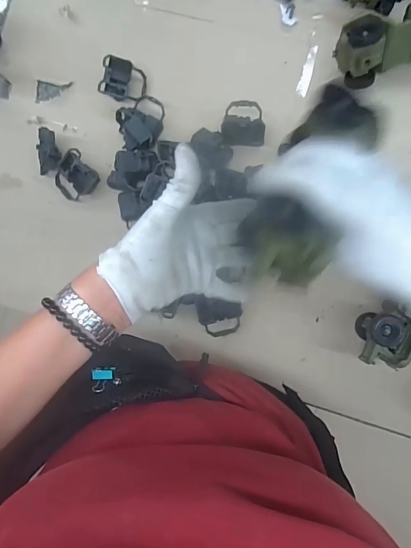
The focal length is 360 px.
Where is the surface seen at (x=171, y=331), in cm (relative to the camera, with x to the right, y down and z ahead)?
(-5.7, 9.6, 60.7)

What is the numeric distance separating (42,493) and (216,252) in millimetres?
239

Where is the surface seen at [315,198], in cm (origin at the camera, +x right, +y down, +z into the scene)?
(7.7, -5.3, 25.3)

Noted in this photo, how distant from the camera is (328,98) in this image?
1.038ft

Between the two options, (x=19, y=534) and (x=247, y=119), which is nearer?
(x=19, y=534)

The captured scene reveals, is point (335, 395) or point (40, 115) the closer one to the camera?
point (335, 395)

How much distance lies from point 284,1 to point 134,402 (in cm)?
67.1

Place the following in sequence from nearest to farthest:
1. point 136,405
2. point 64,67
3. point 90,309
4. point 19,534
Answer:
point 19,534, point 90,309, point 136,405, point 64,67

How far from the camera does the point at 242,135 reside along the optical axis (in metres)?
0.59

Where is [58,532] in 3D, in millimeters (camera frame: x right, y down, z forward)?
(-75, 132, 186)

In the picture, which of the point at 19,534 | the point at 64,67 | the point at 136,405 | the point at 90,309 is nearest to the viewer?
the point at 19,534

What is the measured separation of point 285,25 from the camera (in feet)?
2.00

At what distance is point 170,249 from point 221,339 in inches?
12.98

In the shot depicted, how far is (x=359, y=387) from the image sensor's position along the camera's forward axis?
0.58 m

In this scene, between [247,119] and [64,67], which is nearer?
[247,119]

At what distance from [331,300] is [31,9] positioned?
740 mm

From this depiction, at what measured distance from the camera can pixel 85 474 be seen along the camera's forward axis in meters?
0.22

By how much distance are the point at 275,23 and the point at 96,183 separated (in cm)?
40.5

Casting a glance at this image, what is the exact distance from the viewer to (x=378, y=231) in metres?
0.24

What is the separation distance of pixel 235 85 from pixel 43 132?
328 mm

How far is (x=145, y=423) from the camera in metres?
0.30

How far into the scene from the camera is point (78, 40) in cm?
64.9

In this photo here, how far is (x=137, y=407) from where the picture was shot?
0.33 meters
